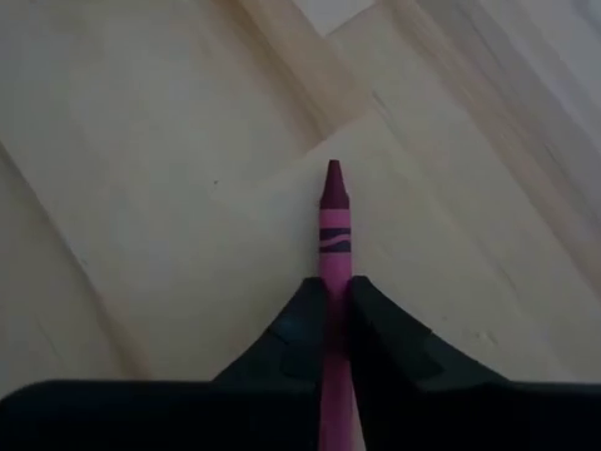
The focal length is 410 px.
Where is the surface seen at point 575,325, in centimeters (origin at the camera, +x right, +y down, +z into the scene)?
(6.1, 2.2, 9.1)

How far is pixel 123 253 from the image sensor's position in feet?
0.290

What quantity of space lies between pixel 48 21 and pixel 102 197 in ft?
0.139

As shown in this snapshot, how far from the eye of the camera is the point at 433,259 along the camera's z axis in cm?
9.1

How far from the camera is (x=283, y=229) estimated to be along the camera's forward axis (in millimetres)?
90

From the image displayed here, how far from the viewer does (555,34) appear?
9.5 centimetres

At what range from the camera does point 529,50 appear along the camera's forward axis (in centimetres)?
9.4

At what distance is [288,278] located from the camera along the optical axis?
0.089 meters

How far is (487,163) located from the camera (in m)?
0.092

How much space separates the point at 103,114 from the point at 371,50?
62 mm

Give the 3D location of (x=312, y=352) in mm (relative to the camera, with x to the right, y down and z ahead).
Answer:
(2, 21, 68)

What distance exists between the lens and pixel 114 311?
0.288 feet

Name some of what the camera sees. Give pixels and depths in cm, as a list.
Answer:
- magenta crayon (334, 226): 8.8 cm

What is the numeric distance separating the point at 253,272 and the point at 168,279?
0.061 feet

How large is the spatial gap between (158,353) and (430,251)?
0.064 metres
